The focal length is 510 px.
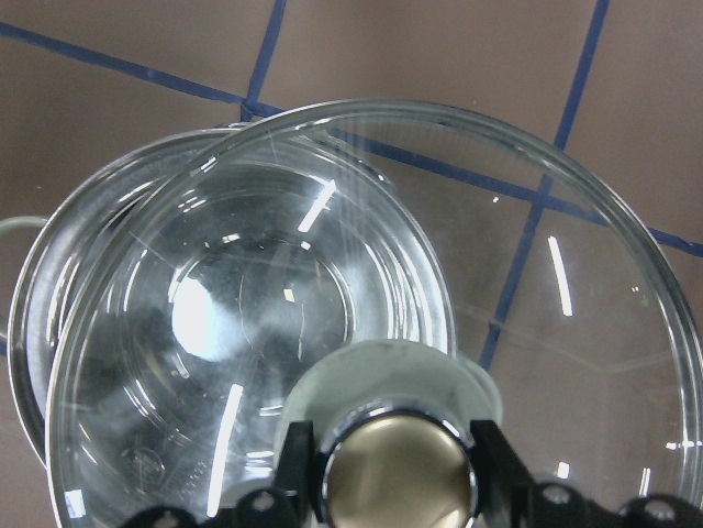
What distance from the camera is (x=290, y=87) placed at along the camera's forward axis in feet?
1.281

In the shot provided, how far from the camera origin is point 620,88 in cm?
40.0

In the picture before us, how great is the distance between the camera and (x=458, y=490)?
131mm

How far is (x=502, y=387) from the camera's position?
412 mm

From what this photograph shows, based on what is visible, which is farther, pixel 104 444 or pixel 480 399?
pixel 104 444

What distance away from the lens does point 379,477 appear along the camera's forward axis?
5.18 inches

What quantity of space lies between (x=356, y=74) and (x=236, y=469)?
0.290m

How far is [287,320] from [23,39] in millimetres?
308

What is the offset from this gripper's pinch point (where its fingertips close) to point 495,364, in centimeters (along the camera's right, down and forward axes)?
(10.1, 2.4, 25.1)

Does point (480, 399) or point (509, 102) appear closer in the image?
point (480, 399)

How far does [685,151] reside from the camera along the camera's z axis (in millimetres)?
405

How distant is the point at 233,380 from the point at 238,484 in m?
0.051

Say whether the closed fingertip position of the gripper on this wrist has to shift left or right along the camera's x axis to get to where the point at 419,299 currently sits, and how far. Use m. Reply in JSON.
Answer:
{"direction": "right", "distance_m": 0.023}

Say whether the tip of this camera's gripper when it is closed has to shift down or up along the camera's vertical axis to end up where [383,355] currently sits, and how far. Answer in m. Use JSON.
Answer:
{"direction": "up", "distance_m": 0.030}

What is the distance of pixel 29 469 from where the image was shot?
40.2 cm

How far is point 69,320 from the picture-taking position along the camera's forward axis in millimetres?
194

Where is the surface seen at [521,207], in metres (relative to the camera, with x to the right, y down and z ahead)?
(0.129, -0.042, 0.403)

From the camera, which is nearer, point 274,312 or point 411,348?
point 411,348

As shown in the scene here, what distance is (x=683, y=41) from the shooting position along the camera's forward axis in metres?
0.399

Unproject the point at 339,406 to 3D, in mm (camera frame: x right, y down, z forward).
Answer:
(-5, 43, 151)

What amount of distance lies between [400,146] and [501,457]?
30.0 cm

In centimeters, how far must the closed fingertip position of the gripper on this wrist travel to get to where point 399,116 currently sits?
12.3

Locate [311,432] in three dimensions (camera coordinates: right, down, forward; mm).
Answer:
(-14, 50, 148)

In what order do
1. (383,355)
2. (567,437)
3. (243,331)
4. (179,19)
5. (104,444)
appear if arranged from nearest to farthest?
1. (383,355)
2. (104,444)
3. (243,331)
4. (179,19)
5. (567,437)

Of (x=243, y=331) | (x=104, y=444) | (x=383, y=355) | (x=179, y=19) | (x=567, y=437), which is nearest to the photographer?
(x=383, y=355)

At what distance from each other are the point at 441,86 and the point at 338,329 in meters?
0.214
